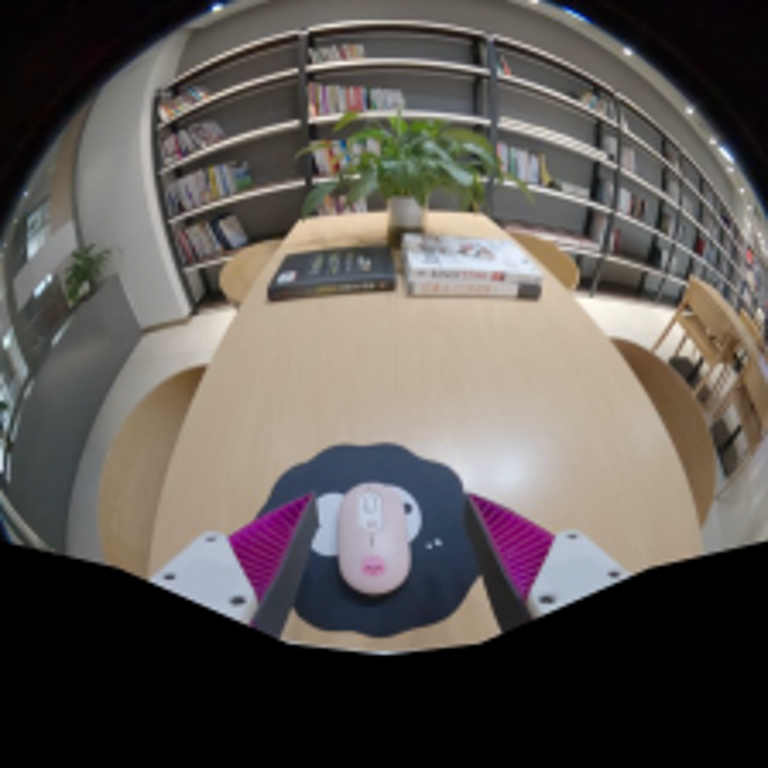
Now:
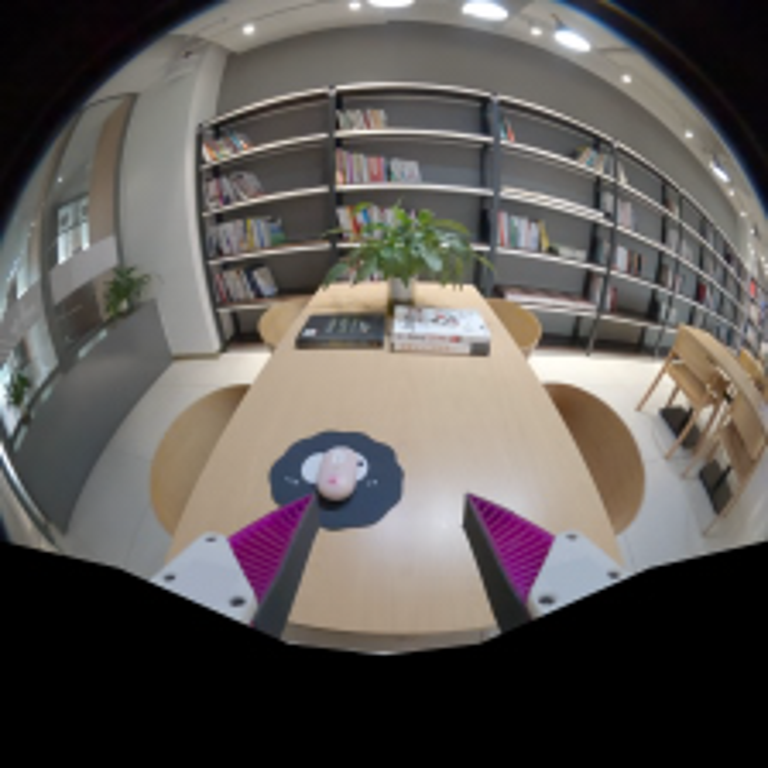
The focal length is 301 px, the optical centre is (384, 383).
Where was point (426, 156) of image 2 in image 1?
[412, 86]
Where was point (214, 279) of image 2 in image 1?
[176, 238]
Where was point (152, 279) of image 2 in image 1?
[112, 253]
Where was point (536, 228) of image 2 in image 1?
[536, 161]
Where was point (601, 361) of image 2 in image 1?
[606, 303]
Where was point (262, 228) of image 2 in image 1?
[226, 174]
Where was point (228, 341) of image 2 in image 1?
[197, 302]
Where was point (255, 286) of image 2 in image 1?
[222, 237]
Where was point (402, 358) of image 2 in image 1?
[428, 304]
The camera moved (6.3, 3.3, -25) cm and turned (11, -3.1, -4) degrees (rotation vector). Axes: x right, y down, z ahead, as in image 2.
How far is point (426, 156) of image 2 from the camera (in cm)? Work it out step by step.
In image 1: (412, 86)
Lens distortion: too large to triangulate
Depth ≈ 175.5 cm
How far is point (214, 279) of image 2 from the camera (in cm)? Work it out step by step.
In image 1: (176, 238)
Lens distortion: too large to triangulate
Depth ≈ 215.5 cm
